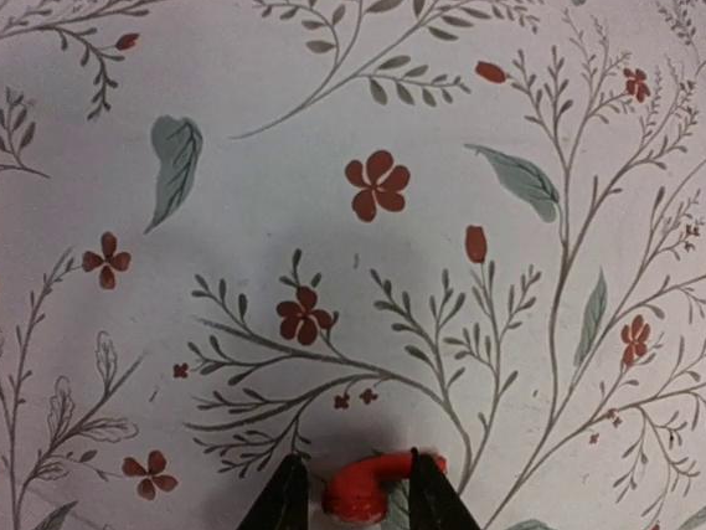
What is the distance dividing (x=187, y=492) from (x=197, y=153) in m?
0.084

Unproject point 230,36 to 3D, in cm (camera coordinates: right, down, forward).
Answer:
(-3.2, -5.8, 9.5)

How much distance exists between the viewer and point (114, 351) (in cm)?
9.0

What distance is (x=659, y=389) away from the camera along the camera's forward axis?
0.116 m

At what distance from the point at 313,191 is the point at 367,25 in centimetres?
4.9

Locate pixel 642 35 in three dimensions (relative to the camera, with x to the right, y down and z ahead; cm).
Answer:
(11.0, -8.7, 11.8)

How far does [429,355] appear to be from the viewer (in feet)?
0.335

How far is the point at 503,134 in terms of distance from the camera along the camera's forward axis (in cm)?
10.6

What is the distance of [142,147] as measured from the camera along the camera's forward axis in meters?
0.091

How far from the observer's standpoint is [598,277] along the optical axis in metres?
0.111

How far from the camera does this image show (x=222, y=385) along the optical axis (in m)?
0.094

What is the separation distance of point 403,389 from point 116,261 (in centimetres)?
7.6

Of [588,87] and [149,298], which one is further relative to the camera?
[588,87]

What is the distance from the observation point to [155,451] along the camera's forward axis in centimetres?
9.1

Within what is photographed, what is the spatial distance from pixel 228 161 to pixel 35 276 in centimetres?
5.8

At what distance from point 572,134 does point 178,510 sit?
0.499 ft

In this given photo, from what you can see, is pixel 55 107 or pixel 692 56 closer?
pixel 55 107

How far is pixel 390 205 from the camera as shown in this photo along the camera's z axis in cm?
10.1

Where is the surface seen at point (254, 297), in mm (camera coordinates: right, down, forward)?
(-23, 7, 95)

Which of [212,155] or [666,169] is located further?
[666,169]

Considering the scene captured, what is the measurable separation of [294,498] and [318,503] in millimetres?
23
